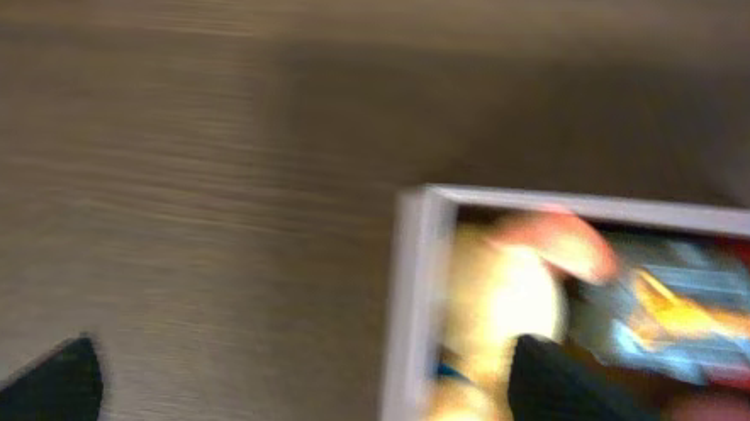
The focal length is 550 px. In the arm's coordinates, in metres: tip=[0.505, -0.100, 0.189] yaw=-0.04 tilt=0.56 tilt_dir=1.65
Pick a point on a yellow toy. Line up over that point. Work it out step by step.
Yellow toy: at (496, 309)
Where the gripper would land: (336, 273)
Gap right in the image ≈ 0.064 m
Gap up in the image ≈ -0.008 m
Image right, in the arm's axes = (cos(yaw), sin(yaw)) = (cos(-0.04), sin(-0.04)) = (0.999, -0.040)
Image up, in the arm's axes = (-sin(yaw), cos(yaw)) = (0.040, 0.999)
Move = gap right * image right + gap up * image up = 0.064 * (0.999, -0.040) + (-0.008) * (0.040, 0.999) = (0.064, -0.011) m
New position = tip + move = (0.505, -0.100) + (0.064, -0.011) = (0.569, -0.111) m
Length of the move = sqrt(0.064^2 + (-0.011)^2) = 0.065 m
Lined up before the move (within 0.02 m)? 0.065 >= 0.02, so no
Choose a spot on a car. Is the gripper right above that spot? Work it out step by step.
Car: at (715, 309)
Where the gripper would land: (336, 273)
Gap right in the image ≈ 0.142 m
Gap up in the image ≈ -0.006 m
Image right, in the arm's axes = (cos(yaw), sin(yaw)) = (cos(-0.04), sin(-0.04)) = (0.999, -0.040)
Image up, in the arm's axes = (-sin(yaw), cos(yaw)) = (0.040, 0.999)
Move = gap right * image right + gap up * image up = 0.142 * (0.999, -0.040) + (-0.006) * (0.040, 0.999) = (0.142, -0.012) m
New position = tip + move = (0.505, -0.100) + (0.142, -0.012) = (0.647, -0.112) m
Length of the move = sqrt(0.142^2 + (-0.012)^2) = 0.143 m
Lined up (within 0.02 m)? 0.143 >= 0.02, so no
